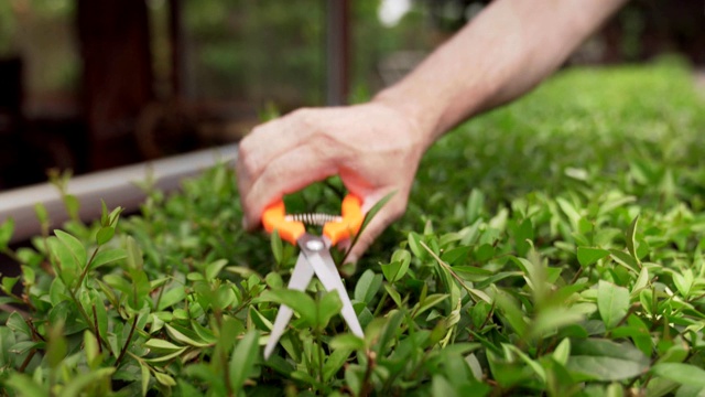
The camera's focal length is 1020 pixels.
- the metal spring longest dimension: 3.4 cm
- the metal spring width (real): 0.6 cm
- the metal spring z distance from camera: 59.8 cm
